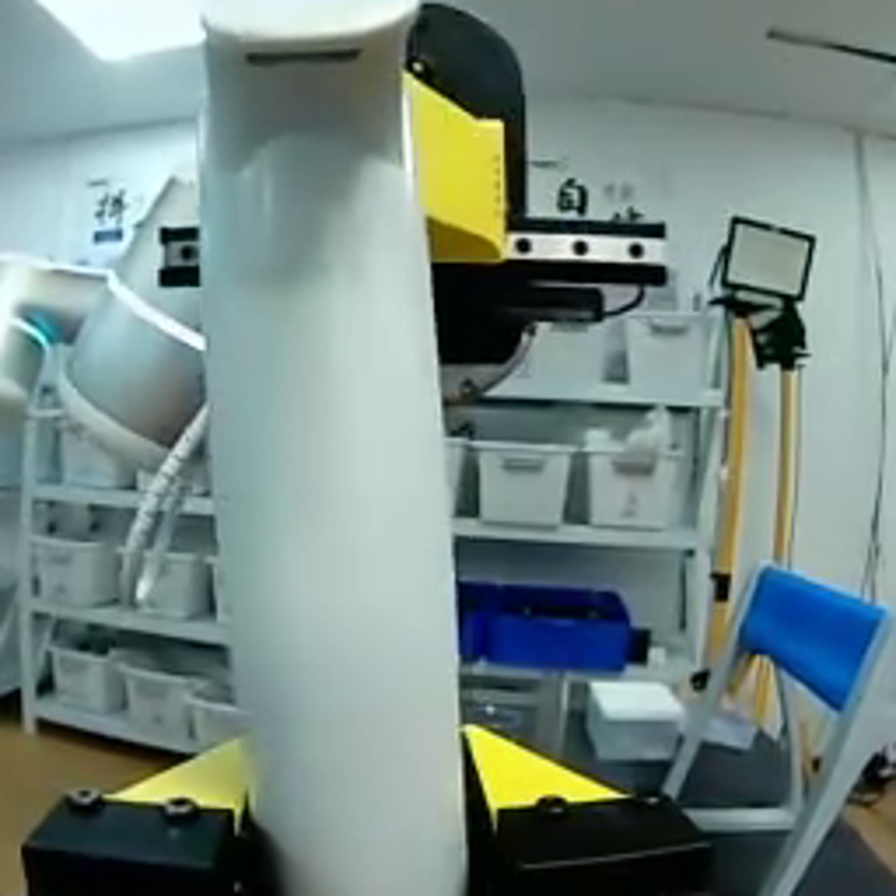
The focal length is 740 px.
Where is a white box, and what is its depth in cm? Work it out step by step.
Pixel: (523, 477)
Edge pixels: (481, 483), (568, 483)
Span in the image = 568 - 481 = 87 px
Real span ≈ 25.0 cm
Distance from the camera = focal length · real span / span in the image = 740 · 25.0 / 87 = 212.6 cm
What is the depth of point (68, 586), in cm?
244.6
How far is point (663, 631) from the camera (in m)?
2.529
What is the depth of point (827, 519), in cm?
241.5
